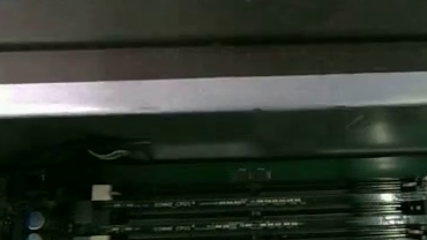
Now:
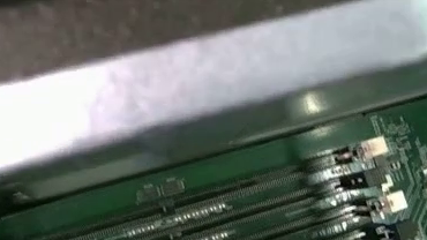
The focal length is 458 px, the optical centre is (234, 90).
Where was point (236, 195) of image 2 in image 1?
[311, 194]
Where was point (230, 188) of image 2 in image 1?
[308, 187]
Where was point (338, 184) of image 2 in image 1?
[399, 206]
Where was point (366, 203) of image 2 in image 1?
[419, 228]
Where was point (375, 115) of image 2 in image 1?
out of view
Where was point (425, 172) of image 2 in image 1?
out of view
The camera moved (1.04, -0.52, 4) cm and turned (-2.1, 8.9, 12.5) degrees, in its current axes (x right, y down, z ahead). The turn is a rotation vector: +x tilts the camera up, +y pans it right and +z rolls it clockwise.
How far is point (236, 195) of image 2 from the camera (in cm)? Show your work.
In image 1: (311, 194)
Lens distortion: small
With the camera's turn undone = (311, 194) rotated by (2.1, -8.9, -12.5) degrees = (258, 164)
Disparity in y = 164 − 195 = -31 px
Pixels from centre = 164 − 90 = 74 px
Depth = (focal length × move down − pixels from centre × move ahead) ÷ disparity = (458 × (-0.52) − 74 × 4) ÷ (-31) = (-238.16 − 296) ÷ (-31) = -534.16 ÷ (-31) = 17.2 cm
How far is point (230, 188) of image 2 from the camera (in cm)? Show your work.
In image 1: (308, 187)
Lens distortion: small
With the camera's turn undone = (308, 187) rotated by (2.1, -8.9, -12.5) degrees = (253, 158)
Disparity in y = 158 − 188 = -30 px
Pixels from centre = 158 − 90 = 68 px
Depth = (focal length × move down − pixels from centre × move ahead) ÷ disparity = (458 × (-0.52) − 68 × 4) ÷ (-30) = (-238.16 − 272) ÷ (-30) = -510.16 ÷ (-30) = 17.0 cm
